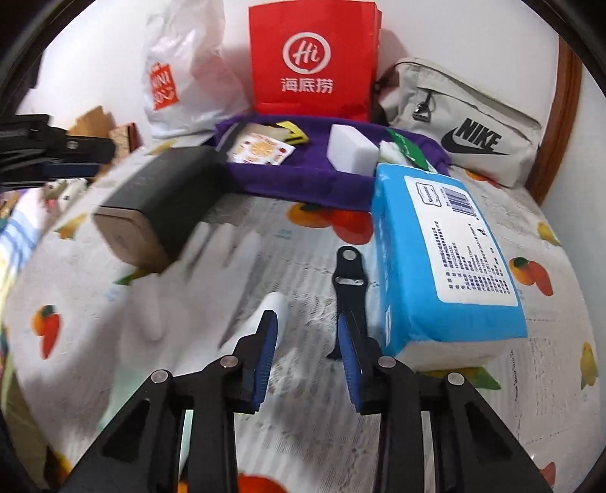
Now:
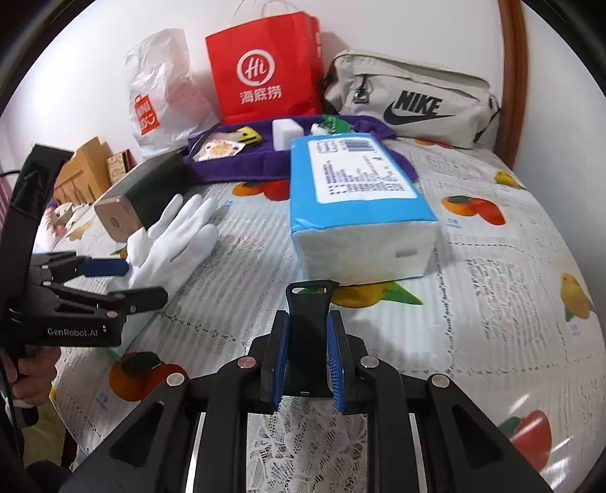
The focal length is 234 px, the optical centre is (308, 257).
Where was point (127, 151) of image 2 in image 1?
[133, 125]
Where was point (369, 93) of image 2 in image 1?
[430, 111]
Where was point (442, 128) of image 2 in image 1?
[495, 165]
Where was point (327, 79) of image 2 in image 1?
[380, 81]
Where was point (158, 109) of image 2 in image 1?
[179, 82]
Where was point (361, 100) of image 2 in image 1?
[421, 117]
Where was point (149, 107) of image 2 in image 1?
[168, 79]
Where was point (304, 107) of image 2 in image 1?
[356, 111]
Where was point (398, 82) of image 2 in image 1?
[464, 108]
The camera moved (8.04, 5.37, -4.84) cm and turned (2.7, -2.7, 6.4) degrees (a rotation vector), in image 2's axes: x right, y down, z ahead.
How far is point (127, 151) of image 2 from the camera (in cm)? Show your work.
Same point in image 1: (133, 125)
Lens distortion: too large to triangulate
Depth ≈ 65.4 cm
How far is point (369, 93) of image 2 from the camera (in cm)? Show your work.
Same point in image 1: (430, 111)
Lens distortion: too large to triangulate
Depth ≈ 34.8 cm
